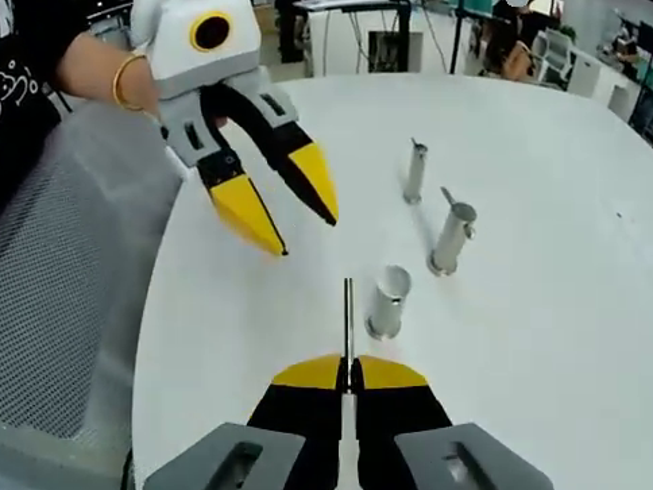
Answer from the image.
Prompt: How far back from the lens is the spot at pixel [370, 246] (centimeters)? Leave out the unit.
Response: 24.6

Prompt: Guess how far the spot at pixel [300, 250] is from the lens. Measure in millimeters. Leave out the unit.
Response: 247

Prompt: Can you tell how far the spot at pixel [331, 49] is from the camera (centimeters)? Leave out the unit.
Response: 169.7

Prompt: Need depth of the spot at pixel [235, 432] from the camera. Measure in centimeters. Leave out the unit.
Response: 5.5

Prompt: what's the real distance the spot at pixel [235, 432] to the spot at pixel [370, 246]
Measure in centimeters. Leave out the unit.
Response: 20.5

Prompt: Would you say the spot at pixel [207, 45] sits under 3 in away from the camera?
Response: Nope.

